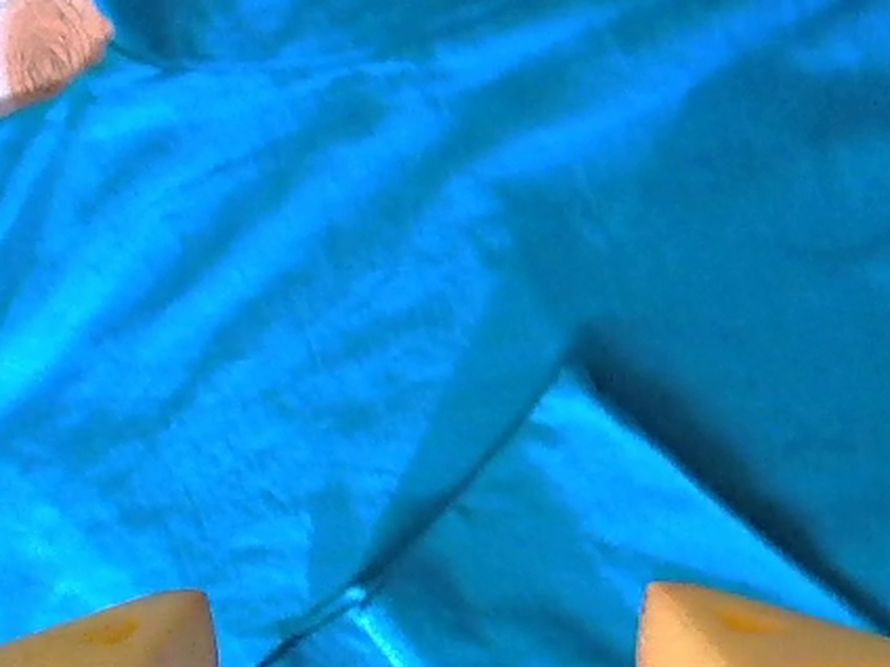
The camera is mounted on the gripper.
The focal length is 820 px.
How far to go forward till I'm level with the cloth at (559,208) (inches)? 4 in
